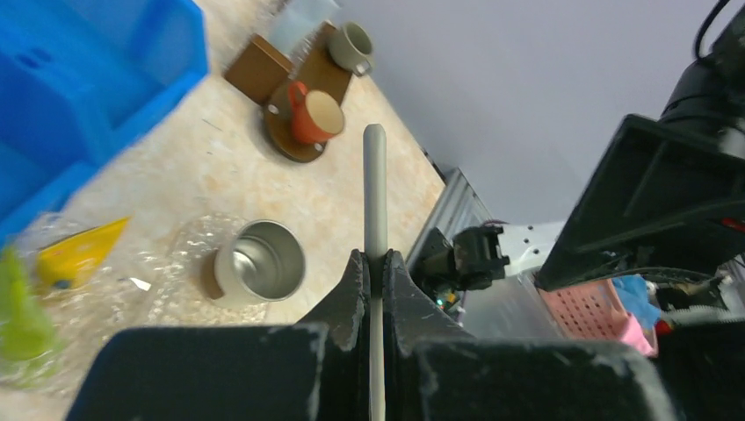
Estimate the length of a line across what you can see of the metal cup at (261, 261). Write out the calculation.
Actual size ≈ 8.4 cm
Endpoints: (214, 270), (303, 254)
Size in the image = √((303 − 214)² + (270 − 254)²) = 90 px
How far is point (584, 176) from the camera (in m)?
0.772
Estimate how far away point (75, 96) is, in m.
0.254
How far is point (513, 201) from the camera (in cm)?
86.7
